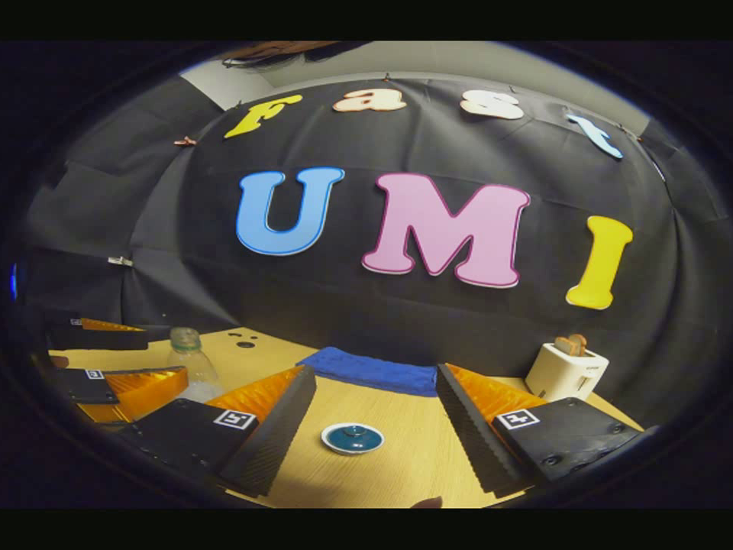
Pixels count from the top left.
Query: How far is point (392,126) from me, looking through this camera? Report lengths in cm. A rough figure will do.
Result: 48 cm
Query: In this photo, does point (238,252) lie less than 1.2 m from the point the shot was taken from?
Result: yes
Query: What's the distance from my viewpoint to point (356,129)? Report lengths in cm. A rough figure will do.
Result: 50 cm
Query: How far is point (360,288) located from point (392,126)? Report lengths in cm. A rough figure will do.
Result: 50 cm
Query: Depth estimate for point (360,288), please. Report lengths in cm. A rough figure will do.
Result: 55 cm
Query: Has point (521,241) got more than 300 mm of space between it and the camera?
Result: yes
